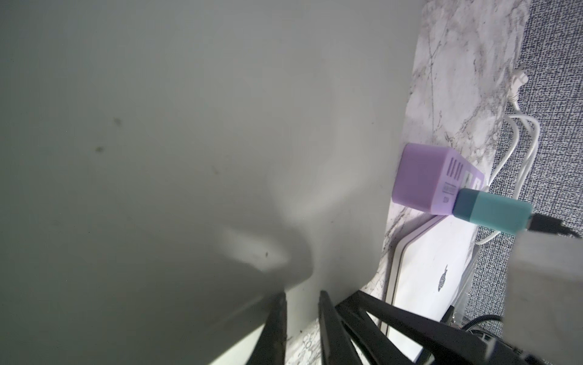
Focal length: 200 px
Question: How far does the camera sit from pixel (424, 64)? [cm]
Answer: About 15.0 centimeters.

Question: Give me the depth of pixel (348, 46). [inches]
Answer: The depth is 3.2 inches.

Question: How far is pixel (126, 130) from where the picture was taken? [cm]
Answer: 4.6 centimeters from the camera.

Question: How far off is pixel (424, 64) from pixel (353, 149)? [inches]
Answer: Somewhere around 4.2 inches.

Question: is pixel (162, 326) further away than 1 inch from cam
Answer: Yes

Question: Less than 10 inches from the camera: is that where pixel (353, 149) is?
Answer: Yes

